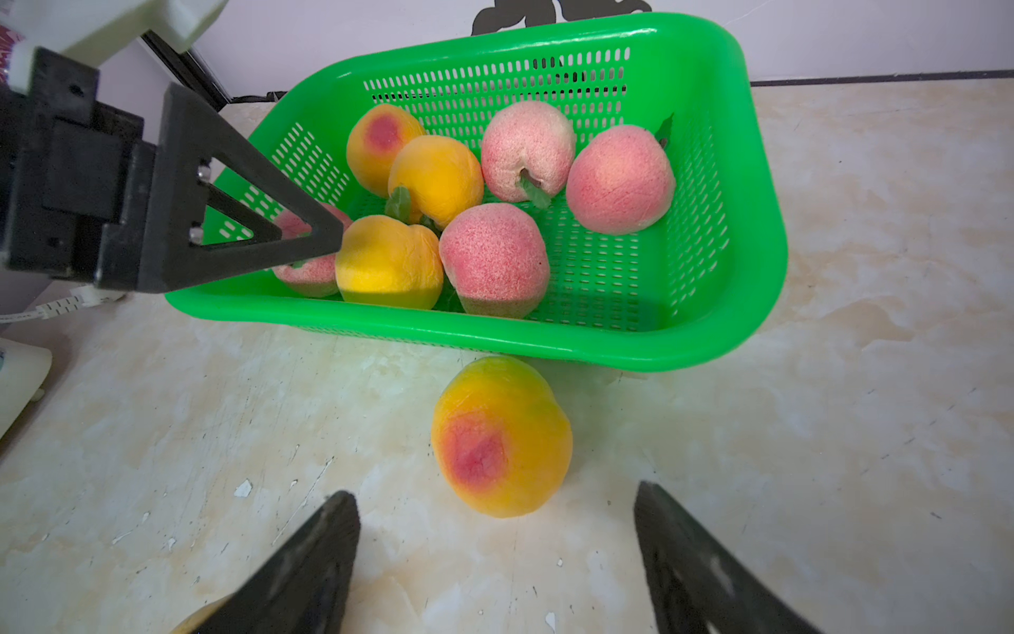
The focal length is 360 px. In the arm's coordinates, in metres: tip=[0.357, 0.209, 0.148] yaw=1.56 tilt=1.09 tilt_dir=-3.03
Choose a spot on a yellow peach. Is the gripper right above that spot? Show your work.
Yellow peach: pixel (501, 439)
Where the gripper would land: (548, 544)
Gap right in the image ~ -0.012 m
Gap up in the image ~ 0.036 m
Image right, in the arm's axes = (cos(yaw), sin(yaw)) = (cos(1.56), sin(1.56)) = (0.011, 1.000)
Image up, in the arm's axes = (-sin(yaw), cos(yaw)) = (-1.000, 0.011)
Move = gap right * image right + gap up * image up = -0.012 * (0.011, 1.000) + 0.036 * (-1.000, 0.011) = (-0.036, -0.012) m
Goal = tip + move = (0.357, 0.209) + (-0.036, -0.012) = (0.321, 0.197) m
Distance to move = sqrt((-0.036)**2 + (-0.012)**2) = 0.038 m
Lined up (within 0.02 m)? 0.038 >= 0.02, so no
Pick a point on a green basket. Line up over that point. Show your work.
Green basket: pixel (656, 298)
Where the gripper would land: (548, 544)
Gap right in the image ~ 0.089 m
Gap up in the image ~ 0.141 m
Image right, in the arm's axes = (cos(yaw), sin(yaw)) = (cos(1.56), sin(1.56)) = (0.011, 1.000)
Image up, in the arm's axes = (-sin(yaw), cos(yaw)) = (-1.000, 0.011)
Move = gap right * image right + gap up * image up = 0.089 * (0.011, 1.000) + 0.141 * (-1.000, 0.011) = (-0.140, 0.091) m
Goal = tip + move = (0.357, 0.209) + (-0.140, 0.091) = (0.217, 0.300) m
Distance to move = sqrt((-0.140)**2 + 0.091**2) = 0.167 m
Lined up already (within 0.02 m)? 0.167 >= 0.02, so no
